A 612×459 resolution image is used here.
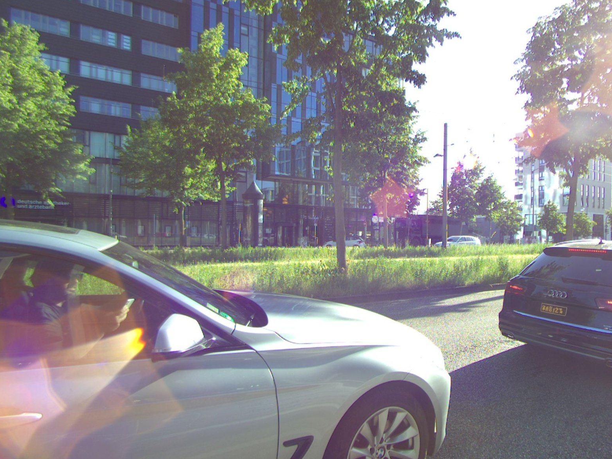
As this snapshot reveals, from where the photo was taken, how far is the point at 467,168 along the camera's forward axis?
42.1m

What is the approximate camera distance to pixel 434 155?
27.0m

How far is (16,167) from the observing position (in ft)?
79.3

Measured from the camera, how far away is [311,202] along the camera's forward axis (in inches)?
2181

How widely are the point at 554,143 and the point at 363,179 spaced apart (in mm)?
11090

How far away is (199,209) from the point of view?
144 feet

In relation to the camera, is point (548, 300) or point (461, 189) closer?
point (548, 300)

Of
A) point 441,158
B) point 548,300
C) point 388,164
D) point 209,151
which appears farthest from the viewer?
point 441,158

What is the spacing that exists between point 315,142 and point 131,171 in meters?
22.3

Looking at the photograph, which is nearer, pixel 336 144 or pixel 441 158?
pixel 336 144

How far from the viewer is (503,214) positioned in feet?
156

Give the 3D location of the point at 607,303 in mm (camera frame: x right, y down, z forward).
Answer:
(2988, 705, 3618)

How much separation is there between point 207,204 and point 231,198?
2.71m

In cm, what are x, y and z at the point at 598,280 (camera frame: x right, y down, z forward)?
(295, 49, 370)

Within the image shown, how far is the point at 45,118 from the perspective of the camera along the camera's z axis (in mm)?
24148

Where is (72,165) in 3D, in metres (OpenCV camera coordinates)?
(-16.58, -4.37, 28.90)

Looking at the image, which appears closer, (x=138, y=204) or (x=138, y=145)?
(x=138, y=145)

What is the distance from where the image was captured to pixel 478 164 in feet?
141

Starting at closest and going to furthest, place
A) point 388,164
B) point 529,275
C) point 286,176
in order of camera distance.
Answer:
point 529,275 → point 388,164 → point 286,176

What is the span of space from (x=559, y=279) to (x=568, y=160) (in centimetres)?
1249

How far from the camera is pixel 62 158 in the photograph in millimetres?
25984

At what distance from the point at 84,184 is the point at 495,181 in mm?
37129

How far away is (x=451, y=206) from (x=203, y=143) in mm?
31894
